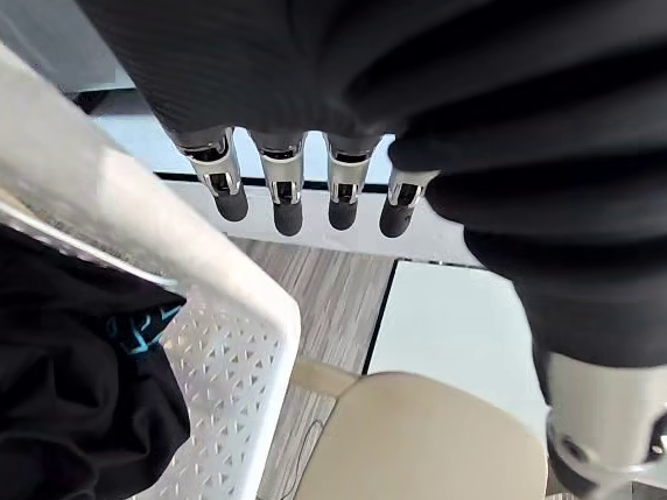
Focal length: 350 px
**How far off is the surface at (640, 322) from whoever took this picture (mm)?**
approx. 65 mm

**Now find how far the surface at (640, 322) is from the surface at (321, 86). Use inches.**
approx. 3.0 in

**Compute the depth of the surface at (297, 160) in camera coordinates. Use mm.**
approx. 144 mm

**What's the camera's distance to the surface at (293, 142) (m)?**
approx. 0.127 m

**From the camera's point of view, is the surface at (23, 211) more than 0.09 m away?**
yes

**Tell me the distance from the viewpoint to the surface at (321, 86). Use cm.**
approx. 6.7 cm

